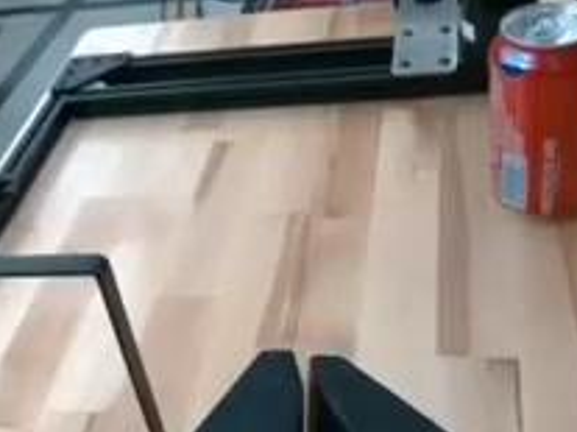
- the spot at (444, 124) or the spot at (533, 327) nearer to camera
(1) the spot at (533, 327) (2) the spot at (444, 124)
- 1
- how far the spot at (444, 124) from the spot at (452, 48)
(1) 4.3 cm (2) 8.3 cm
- 2
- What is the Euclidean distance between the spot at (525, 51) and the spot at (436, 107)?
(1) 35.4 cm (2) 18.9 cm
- 2
